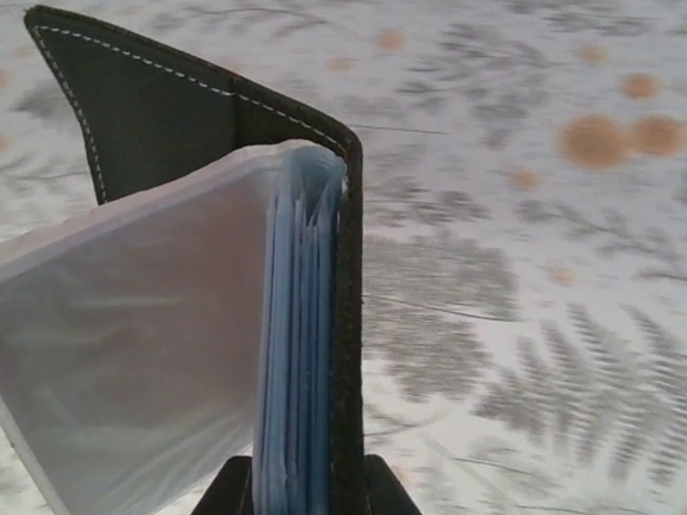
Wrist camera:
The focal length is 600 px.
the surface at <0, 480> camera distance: 34 cm
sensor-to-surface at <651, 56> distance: 42 cm
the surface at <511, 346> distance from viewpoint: 36 cm
